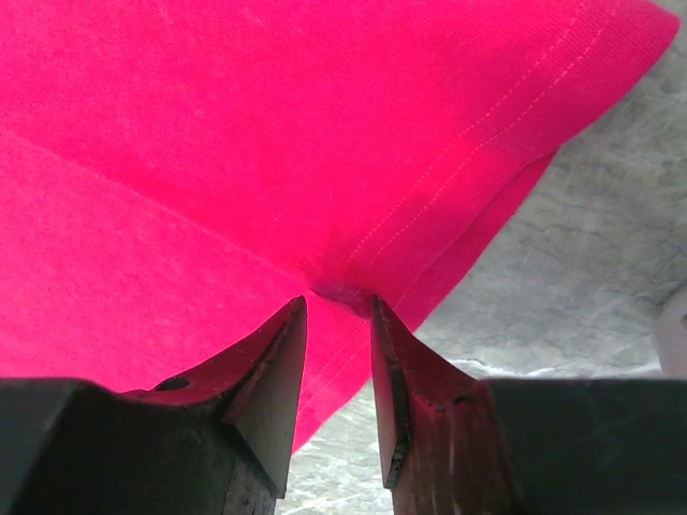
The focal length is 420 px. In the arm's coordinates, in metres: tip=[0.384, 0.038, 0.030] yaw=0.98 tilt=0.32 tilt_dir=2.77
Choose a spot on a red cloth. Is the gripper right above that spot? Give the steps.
Red cloth: pixel (213, 161)
Where the gripper would land: (339, 291)
Gap right in the image: about -0.038 m
Gap up in the image: about 0.050 m
Image right, in the arm's axes = (cos(yaw), sin(yaw)) = (cos(0.98), sin(0.98)) = (0.557, 0.830)
Image up, in the arm's axes = (-sin(yaw), cos(yaw)) = (-0.830, 0.557)
Move = gap right * image right + gap up * image up = -0.038 * (0.557, 0.830) + 0.050 * (-0.830, 0.557) = (-0.063, -0.004) m
New position = tip + move = (0.384, 0.038) + (-0.063, -0.004) = (0.321, 0.034) m
Distance to move = sqrt((-0.063)^2 + (-0.004)^2) = 0.063 m
Lined up (within 0.02 m)? 0.063 >= 0.02, so no
